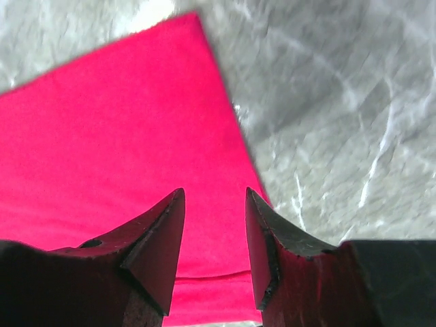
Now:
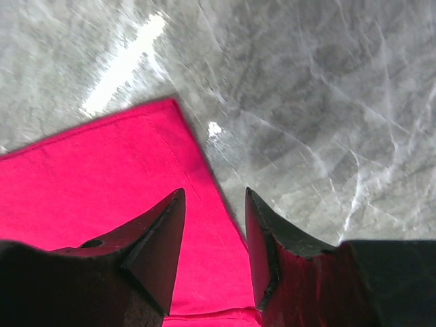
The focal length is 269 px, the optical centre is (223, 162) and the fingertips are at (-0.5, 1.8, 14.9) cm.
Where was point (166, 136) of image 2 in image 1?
[187, 61]
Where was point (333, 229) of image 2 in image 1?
[358, 176]
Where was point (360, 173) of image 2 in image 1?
[393, 105]
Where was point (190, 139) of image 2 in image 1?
[212, 65]
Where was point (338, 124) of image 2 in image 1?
[374, 43]
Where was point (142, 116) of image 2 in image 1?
[161, 36]
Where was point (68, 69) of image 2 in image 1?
out of view
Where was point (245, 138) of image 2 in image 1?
[271, 63]
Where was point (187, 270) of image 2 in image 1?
[201, 226]
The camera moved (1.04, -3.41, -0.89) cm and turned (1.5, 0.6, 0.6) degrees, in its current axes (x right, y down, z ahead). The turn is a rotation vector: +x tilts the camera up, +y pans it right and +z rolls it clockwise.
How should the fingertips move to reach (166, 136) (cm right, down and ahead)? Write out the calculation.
Same point in image 1: (187, 61)
Lens distortion: small
With the camera's turn undone = (187, 61) rotated by (-1.5, -0.6, -0.6) degrees = (183, 69)
Shift in y = 69 - 136 = -67 px
Pixels from centre = 69 - 162 = -93 px
Depth = (focal length * move down - pixels from centre * move ahead) / shift = (269 * (-3.41) - (-93) * (-0.89)) / (-67) = (-917.29 - 82.77) / (-67) = -1000.06 / (-67) = 14.9 cm
Right of the camera = (x - centre x) * depth / focal length = (166 - 223) * 14.9 / 269 = -3.2 cm
Down from the camera = (y - centre y) * depth / focal length = (136 - 162) * 14.9 / 269 = -1.4 cm
Offset = (right, down, depth) - fingertips = (-3.2, -1.4, 14.9) - (-0.5, 1.8, 14.9) = (-2.7, -3.2, 0.0) cm
Is that point where the fingertips would close? no
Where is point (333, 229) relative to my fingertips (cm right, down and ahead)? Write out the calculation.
Same point in image 1: (358, 176)
Lens distortion: small
With the camera's turn undone = (358, 176) rotated by (-1.5, -0.6, -0.6) degrees = (355, 182)
Shift in y = 182 - 229 = -47 px
Pixels from centre = 182 - 162 = 20 px
Depth = (focal length * move down - pixels from centre * move ahead) / shift = (269 * (-3.41) - 20 * (-0.89)) / (-47) = (-917.29 - (-17.8)) / (-47) = -899.49 / (-47) = 19.1 cm
Right of the camera ~ 7.9 cm
Down from the camera ~ 4.9 cm
Offset = (right, down, depth) - fingertips = (7.9, 4.9, 19.1) - (-0.5, 1.8, 14.9) = (8.4, 3.1, 4.2) cm
Is that point where the fingertips would close? no
